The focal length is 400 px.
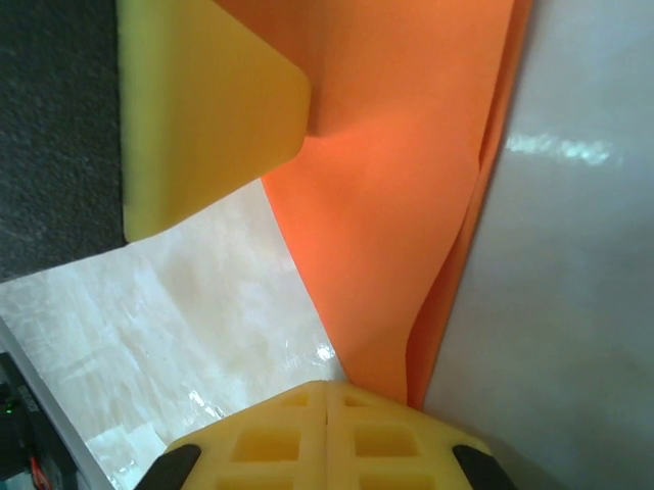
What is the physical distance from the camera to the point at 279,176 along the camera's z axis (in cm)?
8.8

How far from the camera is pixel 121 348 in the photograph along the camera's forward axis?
18.2 centimetres

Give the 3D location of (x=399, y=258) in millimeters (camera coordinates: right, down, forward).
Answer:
(13, 2, 73)

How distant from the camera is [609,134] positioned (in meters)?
0.050

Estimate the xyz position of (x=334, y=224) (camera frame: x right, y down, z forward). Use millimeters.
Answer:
(1, -5, 81)

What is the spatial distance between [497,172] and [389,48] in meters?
0.027

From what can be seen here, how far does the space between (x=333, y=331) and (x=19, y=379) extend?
403 mm

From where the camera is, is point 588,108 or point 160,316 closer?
point 588,108

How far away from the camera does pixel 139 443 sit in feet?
0.621

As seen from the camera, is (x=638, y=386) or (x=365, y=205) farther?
(x=365, y=205)

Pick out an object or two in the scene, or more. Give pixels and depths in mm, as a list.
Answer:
- paper [409, 153]: 67 mm

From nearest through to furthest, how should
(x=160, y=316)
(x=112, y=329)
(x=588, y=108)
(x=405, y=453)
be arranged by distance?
(x=588, y=108) → (x=405, y=453) → (x=160, y=316) → (x=112, y=329)

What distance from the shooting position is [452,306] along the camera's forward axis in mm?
69

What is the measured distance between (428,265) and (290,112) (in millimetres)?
36

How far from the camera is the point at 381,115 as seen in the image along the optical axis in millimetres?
69

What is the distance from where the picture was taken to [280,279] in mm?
98

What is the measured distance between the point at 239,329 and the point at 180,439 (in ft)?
0.162

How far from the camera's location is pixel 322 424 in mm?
70
